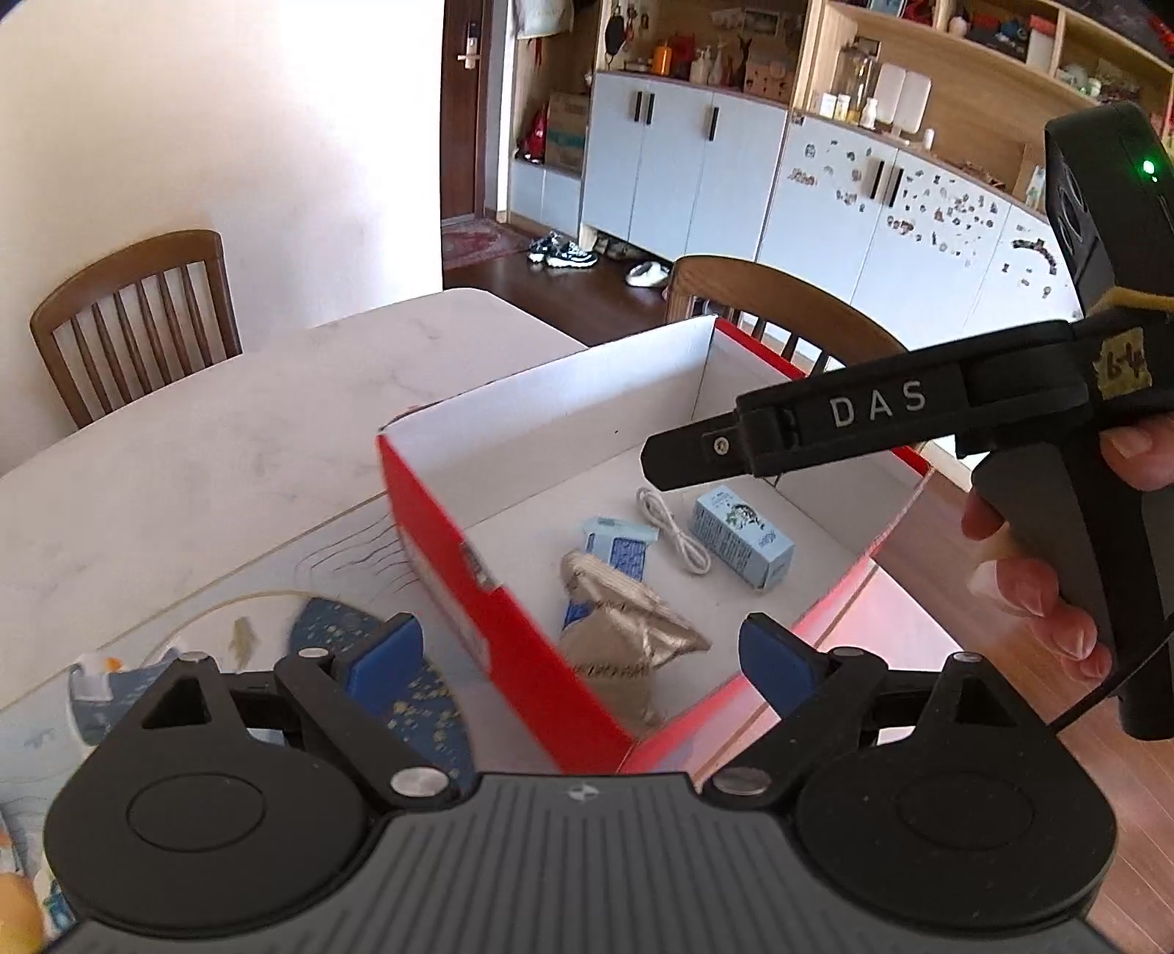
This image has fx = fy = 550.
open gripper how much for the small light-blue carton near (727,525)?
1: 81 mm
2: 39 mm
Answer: 2
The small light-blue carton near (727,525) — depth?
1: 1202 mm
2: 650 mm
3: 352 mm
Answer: 3
